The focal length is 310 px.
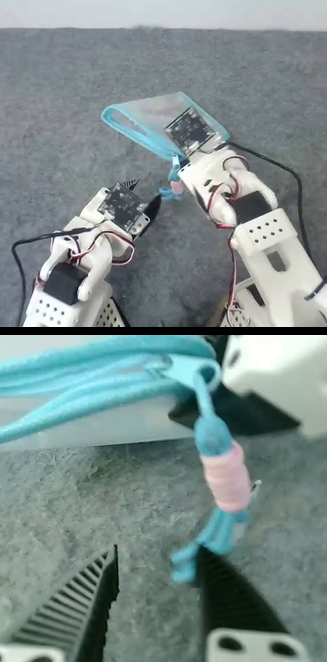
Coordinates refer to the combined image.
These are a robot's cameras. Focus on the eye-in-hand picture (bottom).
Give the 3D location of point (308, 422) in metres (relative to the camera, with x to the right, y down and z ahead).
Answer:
(0.041, -0.022, 0.090)

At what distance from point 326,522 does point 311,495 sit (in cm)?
2.3

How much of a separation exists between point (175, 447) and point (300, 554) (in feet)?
0.476

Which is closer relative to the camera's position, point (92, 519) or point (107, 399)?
point (107, 399)

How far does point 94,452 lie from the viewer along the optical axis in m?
0.318

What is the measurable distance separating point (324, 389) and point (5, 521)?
11.32 inches

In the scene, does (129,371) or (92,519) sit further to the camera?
(92,519)

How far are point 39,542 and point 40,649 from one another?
207mm

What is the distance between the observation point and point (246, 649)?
7.1 cm

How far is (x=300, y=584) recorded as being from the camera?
19.5 centimetres

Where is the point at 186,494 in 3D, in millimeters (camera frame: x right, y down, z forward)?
(20, -4, 258)

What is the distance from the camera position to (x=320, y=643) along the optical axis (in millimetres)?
175

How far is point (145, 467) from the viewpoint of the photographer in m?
0.288

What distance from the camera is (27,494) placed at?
30.3 centimetres

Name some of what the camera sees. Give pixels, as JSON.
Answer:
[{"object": "tassel", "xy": [227, 475]}]

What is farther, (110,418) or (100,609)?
(110,418)

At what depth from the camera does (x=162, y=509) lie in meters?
0.254

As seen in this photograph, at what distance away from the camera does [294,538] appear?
21.3 centimetres
